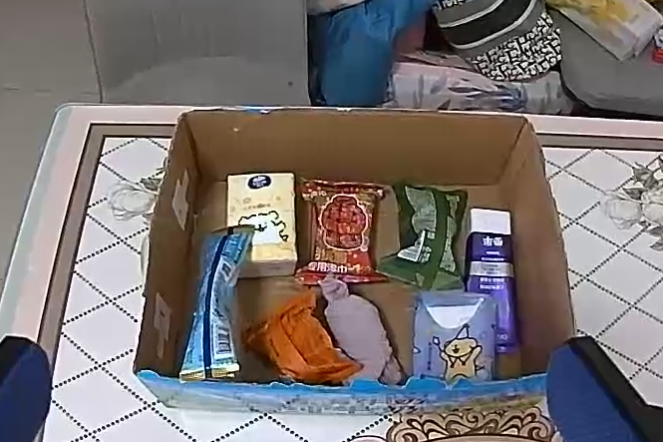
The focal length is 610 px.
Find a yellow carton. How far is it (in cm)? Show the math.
Position in the image: (262, 219)
Endpoints: (226, 223), (295, 222)
Size in the image = √((295 - 226)² + (223 - 222)²) = 69 px
True size ≈ 6.2 cm
Depth = focal length × true size / size in the image = 610 × 6.2 / 69 = 54.8 cm
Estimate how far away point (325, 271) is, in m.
0.544
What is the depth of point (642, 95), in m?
1.074
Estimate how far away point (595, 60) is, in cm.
112.2
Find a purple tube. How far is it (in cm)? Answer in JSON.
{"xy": [492, 271], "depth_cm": 53.9}
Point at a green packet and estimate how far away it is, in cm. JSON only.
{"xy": [427, 233], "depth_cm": 53.0}
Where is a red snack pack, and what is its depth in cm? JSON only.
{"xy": [342, 230], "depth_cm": 56.6}
